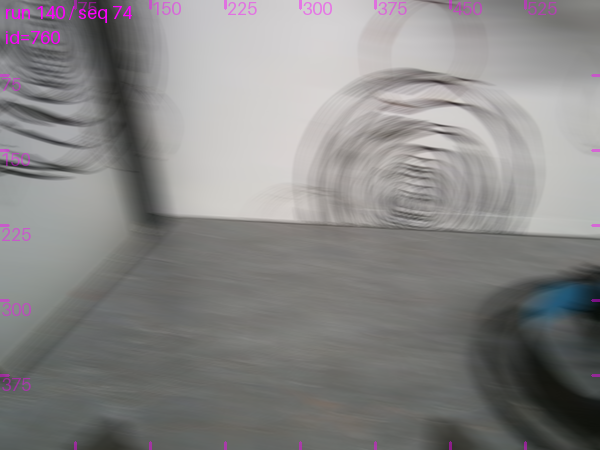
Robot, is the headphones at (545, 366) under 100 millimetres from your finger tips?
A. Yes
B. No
B.
